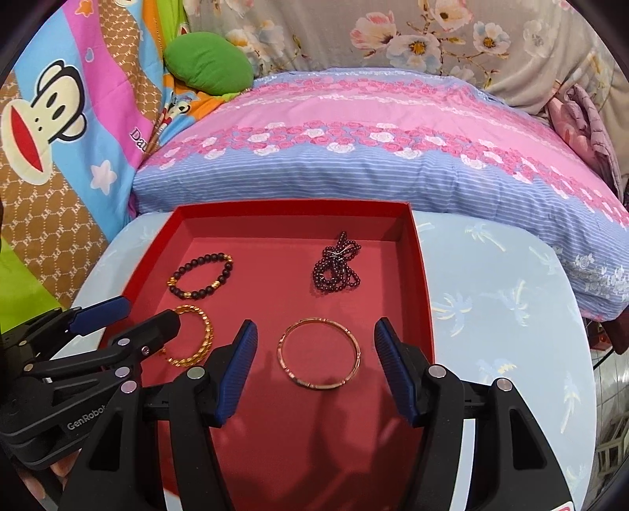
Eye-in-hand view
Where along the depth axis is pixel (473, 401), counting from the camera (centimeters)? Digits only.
6.2
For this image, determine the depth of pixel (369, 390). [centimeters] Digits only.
14.9
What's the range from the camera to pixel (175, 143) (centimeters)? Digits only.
41.6
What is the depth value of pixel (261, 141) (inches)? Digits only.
13.5
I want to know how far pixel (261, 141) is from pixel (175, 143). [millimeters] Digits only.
238
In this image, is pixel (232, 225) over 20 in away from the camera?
Nope.
